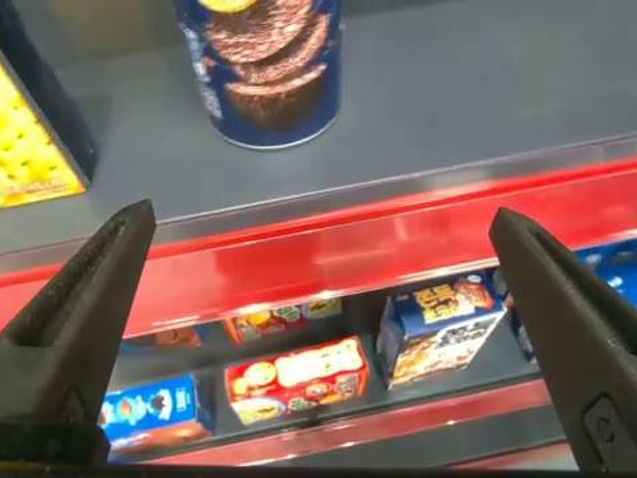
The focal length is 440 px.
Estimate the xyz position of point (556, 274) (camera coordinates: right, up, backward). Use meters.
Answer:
(0.052, -0.008, -0.098)

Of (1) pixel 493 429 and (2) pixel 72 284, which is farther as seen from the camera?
(1) pixel 493 429

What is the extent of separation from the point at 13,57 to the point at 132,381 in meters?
0.445

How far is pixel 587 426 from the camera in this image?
8.7cm

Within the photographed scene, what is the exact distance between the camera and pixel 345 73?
0.224 metres

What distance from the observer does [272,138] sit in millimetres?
191

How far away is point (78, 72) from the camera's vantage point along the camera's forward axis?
0.750 ft

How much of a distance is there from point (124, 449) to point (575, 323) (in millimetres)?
473

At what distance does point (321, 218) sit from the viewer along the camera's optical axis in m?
0.181

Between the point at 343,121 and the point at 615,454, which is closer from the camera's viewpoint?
the point at 615,454

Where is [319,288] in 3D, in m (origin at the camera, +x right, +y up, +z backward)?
(0.000, -0.022, -0.190)

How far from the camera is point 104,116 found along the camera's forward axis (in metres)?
0.211

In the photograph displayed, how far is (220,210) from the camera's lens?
18.0cm

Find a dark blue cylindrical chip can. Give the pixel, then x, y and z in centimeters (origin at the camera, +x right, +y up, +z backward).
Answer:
[262,67], at (-2.1, 6.4, -16.1)

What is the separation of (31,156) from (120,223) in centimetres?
9.5

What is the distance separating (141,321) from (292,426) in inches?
14.29

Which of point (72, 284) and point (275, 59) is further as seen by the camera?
point (275, 59)

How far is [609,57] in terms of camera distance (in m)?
0.230
